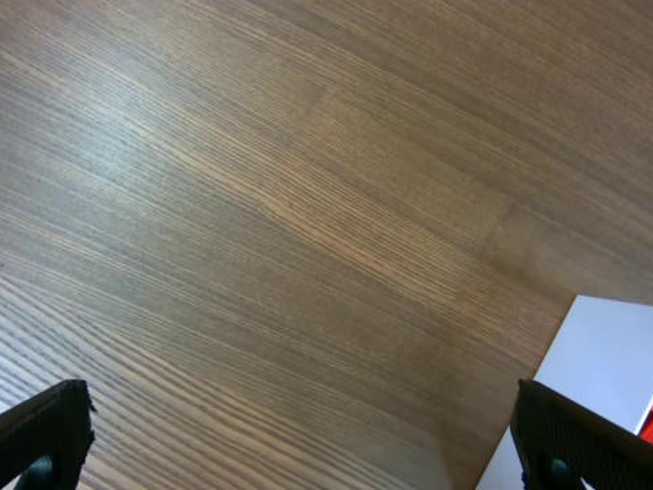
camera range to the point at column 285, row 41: 12.3 in
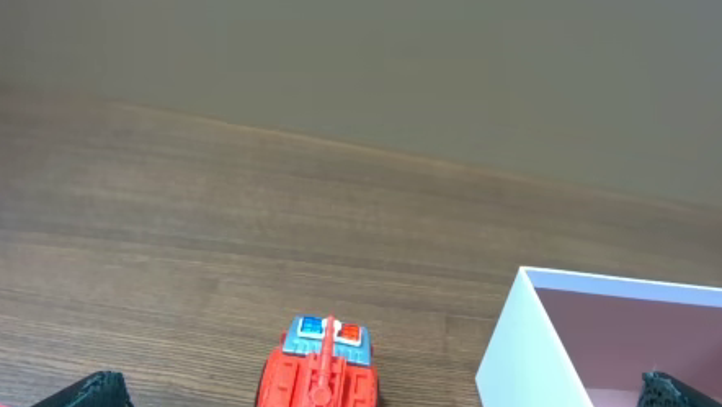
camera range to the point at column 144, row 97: 23.8 in
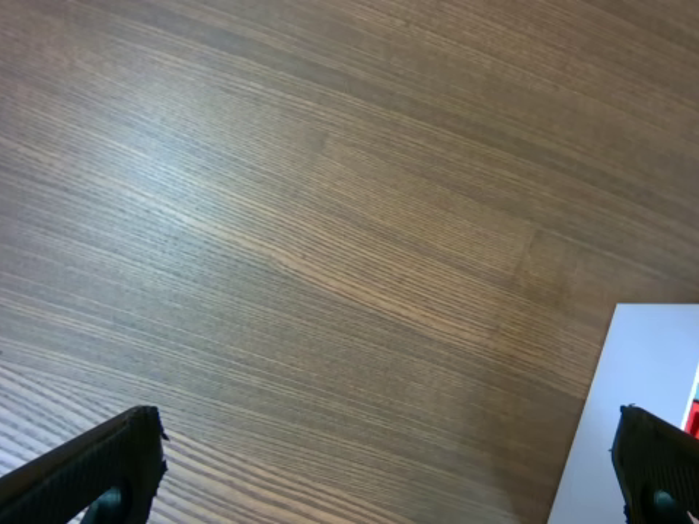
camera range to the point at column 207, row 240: 12.7 in
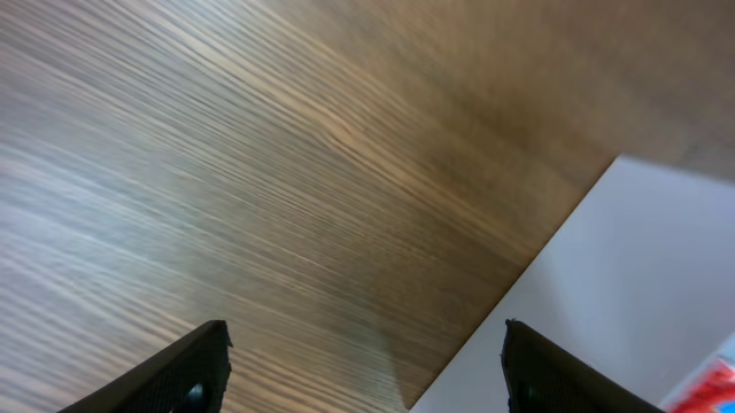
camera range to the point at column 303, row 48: 6.5 in
